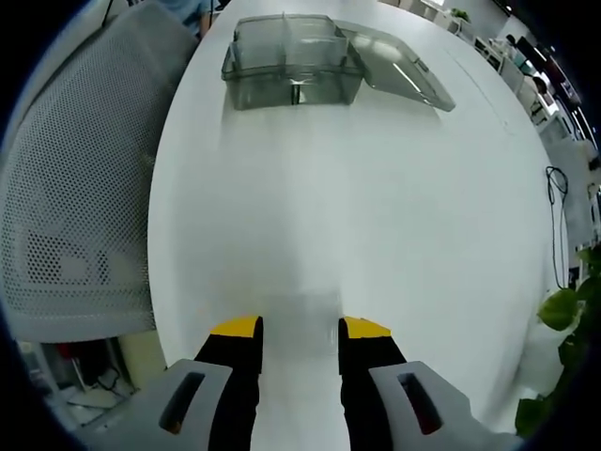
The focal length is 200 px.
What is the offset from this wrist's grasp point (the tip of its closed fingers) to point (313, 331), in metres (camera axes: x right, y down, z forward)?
(0.004, 0.005, -0.006)

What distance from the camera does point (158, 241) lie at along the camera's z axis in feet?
0.409

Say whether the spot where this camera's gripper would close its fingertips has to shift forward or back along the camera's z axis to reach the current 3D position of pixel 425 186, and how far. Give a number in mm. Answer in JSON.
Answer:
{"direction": "forward", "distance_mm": 20}

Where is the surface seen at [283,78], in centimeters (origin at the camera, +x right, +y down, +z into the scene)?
(-1.4, -11.3, 11.6)

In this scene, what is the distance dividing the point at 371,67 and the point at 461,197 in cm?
15.9

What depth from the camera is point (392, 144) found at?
0.496 ft

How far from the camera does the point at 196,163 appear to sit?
138mm

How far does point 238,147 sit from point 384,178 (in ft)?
0.385

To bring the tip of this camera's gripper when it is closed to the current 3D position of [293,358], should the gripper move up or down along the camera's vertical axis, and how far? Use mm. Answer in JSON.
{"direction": "down", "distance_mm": 26}

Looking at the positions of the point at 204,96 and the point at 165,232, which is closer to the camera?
the point at 165,232

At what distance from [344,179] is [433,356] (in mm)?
170

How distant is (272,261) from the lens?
12.7 centimetres

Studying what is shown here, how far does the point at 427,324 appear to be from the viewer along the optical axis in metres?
0.123

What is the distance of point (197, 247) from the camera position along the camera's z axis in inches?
4.97

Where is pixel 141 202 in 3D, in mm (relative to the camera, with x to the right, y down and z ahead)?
(-139, -24, 130)

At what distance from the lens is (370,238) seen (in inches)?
5.26

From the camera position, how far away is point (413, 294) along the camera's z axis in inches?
5.01

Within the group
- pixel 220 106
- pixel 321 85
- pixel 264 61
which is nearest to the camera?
pixel 264 61

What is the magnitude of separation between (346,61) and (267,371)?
0.781ft

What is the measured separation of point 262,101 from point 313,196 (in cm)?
9.5

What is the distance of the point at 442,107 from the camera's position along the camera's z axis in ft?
0.449

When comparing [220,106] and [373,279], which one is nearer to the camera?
[373,279]

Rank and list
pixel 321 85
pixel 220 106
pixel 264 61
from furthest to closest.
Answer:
pixel 220 106, pixel 321 85, pixel 264 61

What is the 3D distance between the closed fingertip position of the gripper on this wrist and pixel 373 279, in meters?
0.053

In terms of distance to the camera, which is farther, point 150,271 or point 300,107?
point 300,107

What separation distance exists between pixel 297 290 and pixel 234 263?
0.045m

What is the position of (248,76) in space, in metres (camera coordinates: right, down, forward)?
(-0.038, -0.111, 0.108)
